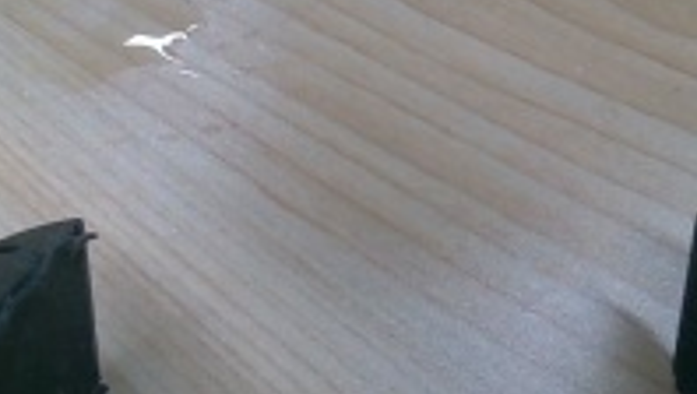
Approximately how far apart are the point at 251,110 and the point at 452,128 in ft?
0.106

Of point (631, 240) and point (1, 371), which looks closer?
point (1, 371)

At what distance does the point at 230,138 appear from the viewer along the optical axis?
121mm

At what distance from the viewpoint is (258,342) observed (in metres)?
0.104

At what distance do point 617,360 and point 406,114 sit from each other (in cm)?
4.9

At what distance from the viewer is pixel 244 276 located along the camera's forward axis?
10.9cm

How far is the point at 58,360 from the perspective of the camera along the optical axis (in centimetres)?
7.7

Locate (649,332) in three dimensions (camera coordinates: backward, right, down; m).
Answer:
(-0.107, 0.042, 0.019)

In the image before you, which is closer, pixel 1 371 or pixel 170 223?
pixel 1 371

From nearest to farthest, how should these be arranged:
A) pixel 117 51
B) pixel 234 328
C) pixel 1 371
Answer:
pixel 1 371 → pixel 234 328 → pixel 117 51

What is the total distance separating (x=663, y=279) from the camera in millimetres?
111

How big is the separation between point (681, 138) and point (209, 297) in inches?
3.06

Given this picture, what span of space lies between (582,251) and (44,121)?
0.281 feet

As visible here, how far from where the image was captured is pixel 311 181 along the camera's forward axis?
0.385 ft

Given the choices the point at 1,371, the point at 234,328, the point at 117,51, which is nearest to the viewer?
the point at 1,371

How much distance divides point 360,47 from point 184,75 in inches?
1.18

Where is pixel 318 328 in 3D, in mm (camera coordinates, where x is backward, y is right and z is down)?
(-106, -4, 18)

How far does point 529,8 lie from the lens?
0.446 feet

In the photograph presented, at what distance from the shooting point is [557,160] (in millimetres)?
121

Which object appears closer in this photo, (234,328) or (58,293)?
(58,293)

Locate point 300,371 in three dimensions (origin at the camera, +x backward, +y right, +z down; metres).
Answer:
(-0.102, -0.006, 0.023)

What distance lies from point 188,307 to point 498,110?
5.8cm

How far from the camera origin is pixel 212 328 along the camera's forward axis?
0.105 m
